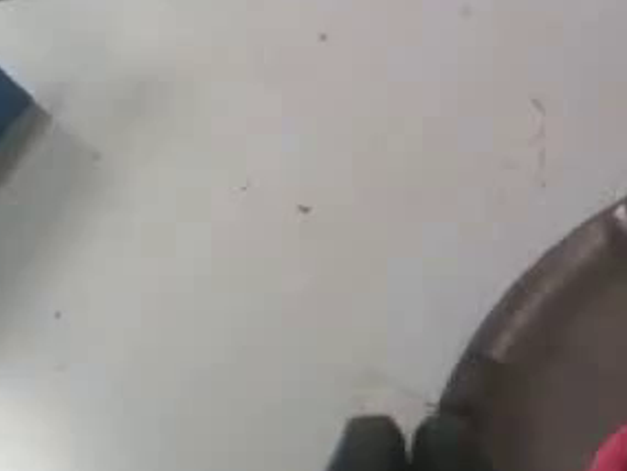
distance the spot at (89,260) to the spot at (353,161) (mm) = 190
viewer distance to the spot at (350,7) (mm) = 712
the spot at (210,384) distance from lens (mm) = 539
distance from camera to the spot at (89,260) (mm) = 683
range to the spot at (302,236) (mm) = 577
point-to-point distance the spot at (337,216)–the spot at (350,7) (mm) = 199
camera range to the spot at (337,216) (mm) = 572
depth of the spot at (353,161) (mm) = 597
